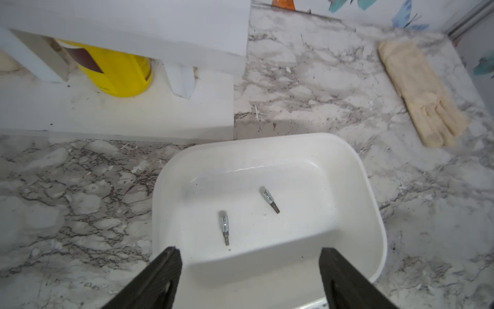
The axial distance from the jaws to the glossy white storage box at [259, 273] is 0.071 m.
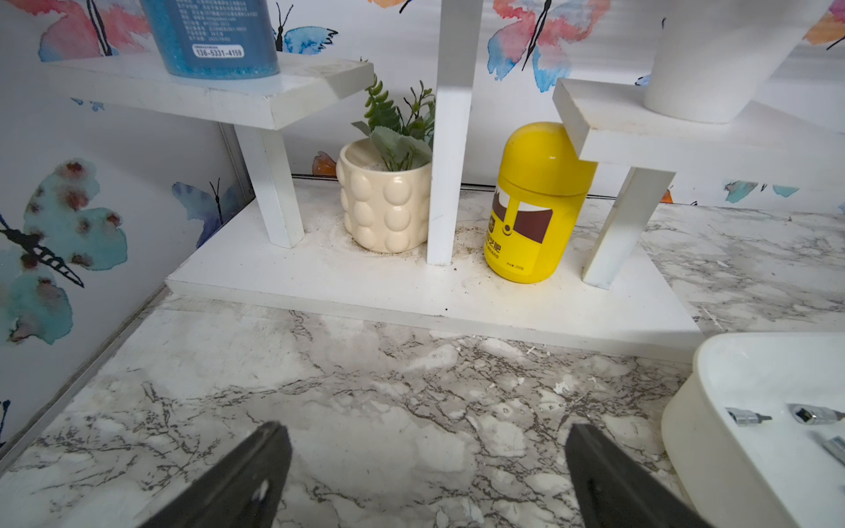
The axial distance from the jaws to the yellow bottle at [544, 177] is 0.158 m.
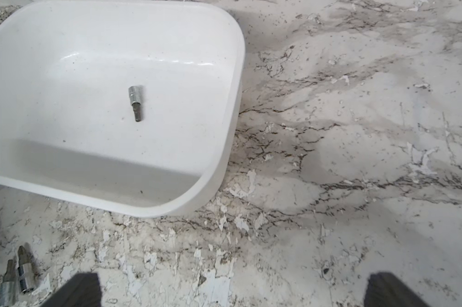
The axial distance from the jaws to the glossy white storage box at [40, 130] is 0.210 m.
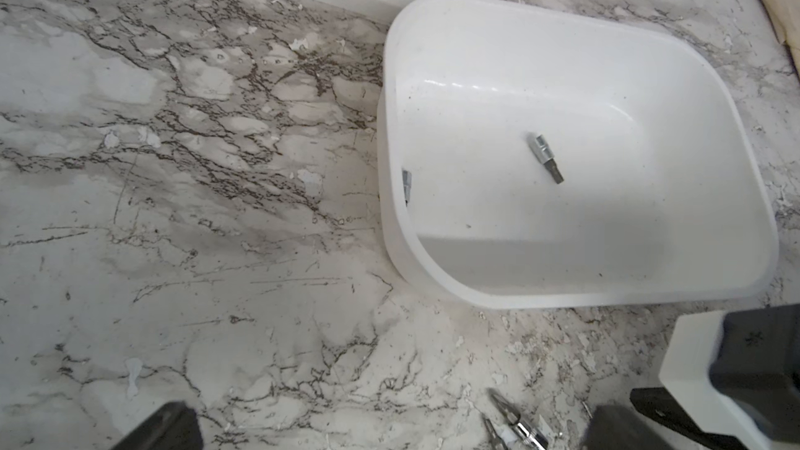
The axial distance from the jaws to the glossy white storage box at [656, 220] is 0.203 m.
